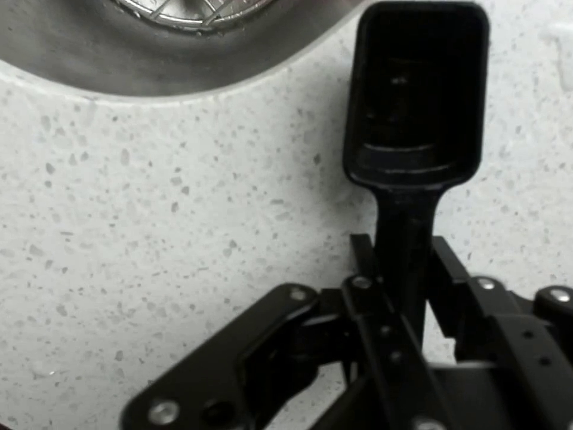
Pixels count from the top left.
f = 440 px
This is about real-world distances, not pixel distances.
Measured point to point, the point at x=547, y=94 and the point at x=39, y=380 are 23 cm apart.
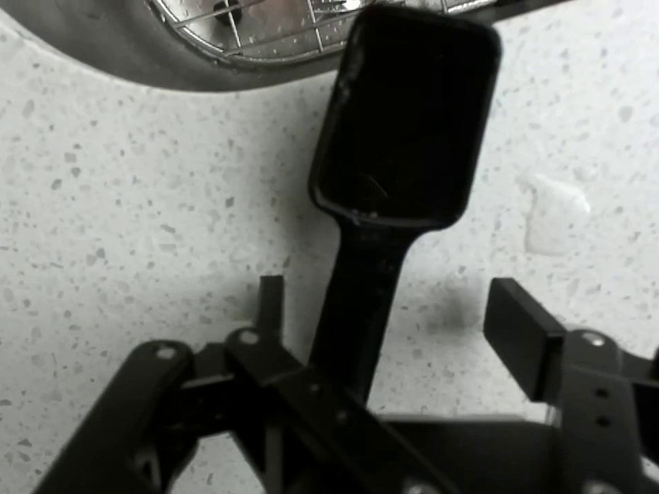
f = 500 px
Measured point to point, the point at x=489, y=444 and the point at x=149, y=282 are 12 cm apart.
